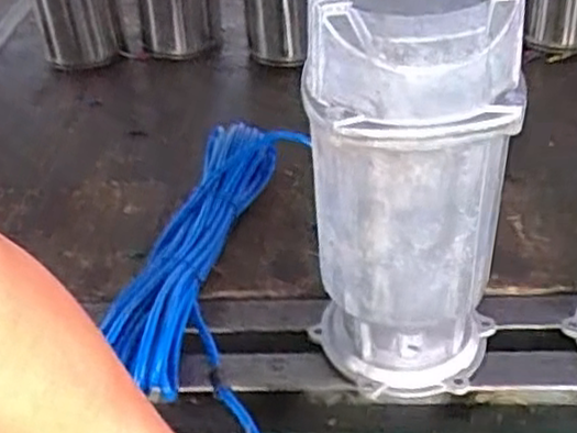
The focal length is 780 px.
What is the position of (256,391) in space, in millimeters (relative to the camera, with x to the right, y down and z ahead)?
(-25, 136, 604)

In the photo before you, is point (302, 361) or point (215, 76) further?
point (215, 76)

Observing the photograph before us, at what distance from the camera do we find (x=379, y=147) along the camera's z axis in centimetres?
45.3

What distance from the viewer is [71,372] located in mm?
335

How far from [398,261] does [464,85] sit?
0.429 feet

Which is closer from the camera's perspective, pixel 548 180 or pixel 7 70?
pixel 548 180

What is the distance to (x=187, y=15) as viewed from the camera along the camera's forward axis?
1152 mm

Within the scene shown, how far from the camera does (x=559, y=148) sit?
32.36 inches

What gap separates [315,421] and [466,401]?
0.386ft

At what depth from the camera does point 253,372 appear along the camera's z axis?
611mm

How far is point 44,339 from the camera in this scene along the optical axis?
12.60 inches

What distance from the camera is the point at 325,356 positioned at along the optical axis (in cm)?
61.4

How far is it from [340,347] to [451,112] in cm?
23.9

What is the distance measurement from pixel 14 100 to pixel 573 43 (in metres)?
0.744

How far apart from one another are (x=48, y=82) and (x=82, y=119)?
172 mm

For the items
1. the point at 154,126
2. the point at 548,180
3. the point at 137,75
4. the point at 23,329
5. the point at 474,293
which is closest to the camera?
the point at 23,329

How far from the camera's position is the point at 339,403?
23.69 inches

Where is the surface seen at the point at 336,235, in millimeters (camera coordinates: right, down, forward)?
(32, 13, 523)

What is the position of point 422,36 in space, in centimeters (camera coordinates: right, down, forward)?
(7.1, -9.5, 41.4)

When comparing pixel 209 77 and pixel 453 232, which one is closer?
pixel 453 232

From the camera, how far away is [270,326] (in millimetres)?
655

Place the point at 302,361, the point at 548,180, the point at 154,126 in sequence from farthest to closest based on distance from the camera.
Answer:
the point at 154,126
the point at 548,180
the point at 302,361

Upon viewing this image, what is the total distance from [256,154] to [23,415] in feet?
1.694
